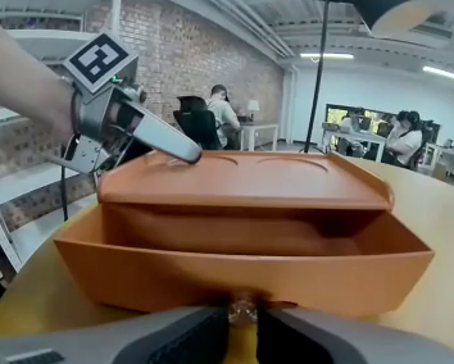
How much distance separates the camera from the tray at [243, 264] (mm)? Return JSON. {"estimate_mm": 98}
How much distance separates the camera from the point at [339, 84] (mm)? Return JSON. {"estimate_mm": 4353}
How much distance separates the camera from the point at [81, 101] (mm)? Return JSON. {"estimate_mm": 170}
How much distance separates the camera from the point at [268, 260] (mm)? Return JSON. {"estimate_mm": 96}
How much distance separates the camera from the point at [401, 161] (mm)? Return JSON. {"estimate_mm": 1911}
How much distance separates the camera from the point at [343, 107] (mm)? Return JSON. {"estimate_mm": 4471}
